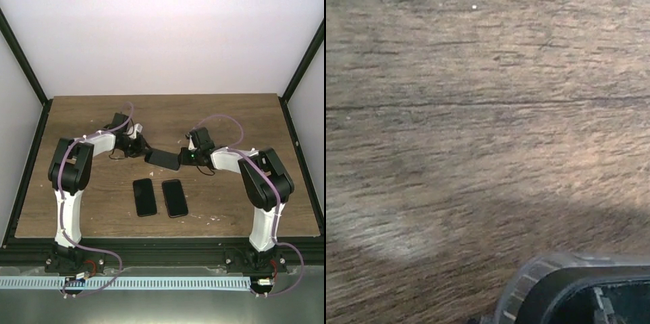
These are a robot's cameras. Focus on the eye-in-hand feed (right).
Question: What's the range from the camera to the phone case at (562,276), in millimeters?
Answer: 93

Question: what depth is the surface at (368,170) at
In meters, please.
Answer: 0.080

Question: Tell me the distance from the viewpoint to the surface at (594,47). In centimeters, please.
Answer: 10.7

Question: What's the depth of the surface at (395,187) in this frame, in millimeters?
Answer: 83

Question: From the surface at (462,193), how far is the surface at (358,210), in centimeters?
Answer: 2.0

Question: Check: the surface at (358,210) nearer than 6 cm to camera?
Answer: no

